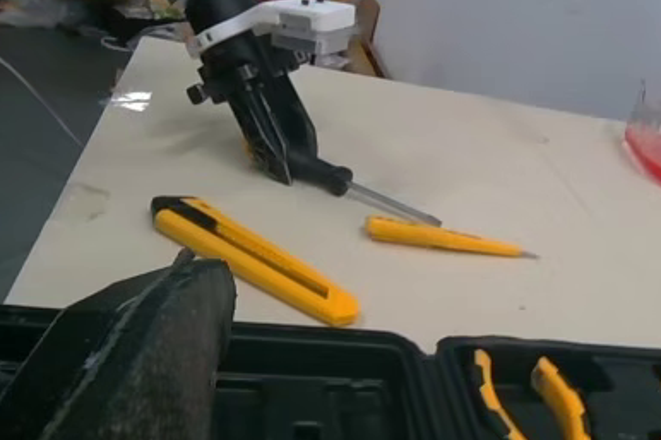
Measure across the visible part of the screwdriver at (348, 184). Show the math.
True size ~ 11.8 cm
Endpoints: (287, 159), (440, 223)
Size in the image = sqrt((440 - 287)**2 + (223 - 159)**2) = 166 px
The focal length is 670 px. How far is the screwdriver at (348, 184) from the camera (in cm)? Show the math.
Depth = focal length * true size / size in the image = 670 * 11.8 / 166 = 47.6 cm
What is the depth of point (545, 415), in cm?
30.0
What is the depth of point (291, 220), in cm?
43.3
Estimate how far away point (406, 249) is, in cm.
44.1
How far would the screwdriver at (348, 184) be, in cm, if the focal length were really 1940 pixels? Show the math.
Depth = focal length * true size / size in the image = 1940 * 11.8 / 166 = 137.9 cm
